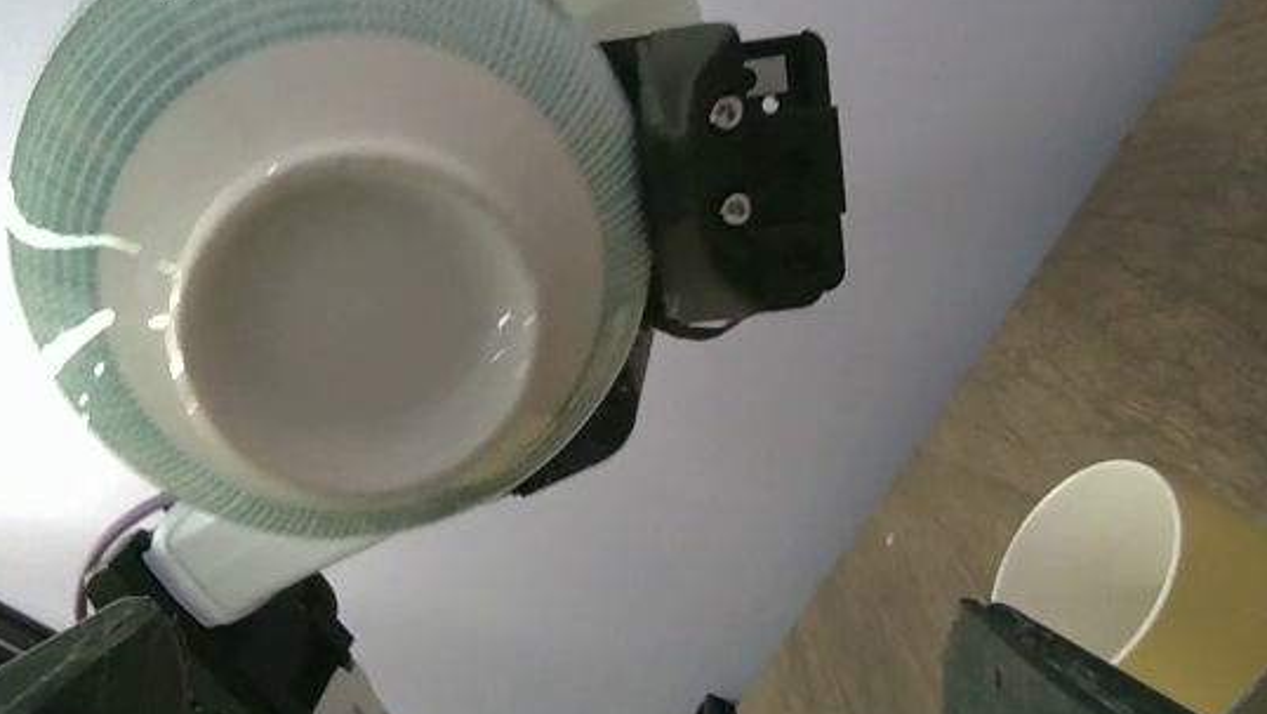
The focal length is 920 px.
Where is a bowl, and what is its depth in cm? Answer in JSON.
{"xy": [330, 241], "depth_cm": 11.5}
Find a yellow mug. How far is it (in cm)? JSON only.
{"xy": [1136, 566], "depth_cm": 31.3}
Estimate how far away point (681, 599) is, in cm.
81.2
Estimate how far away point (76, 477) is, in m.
0.86
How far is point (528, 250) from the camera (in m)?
0.12
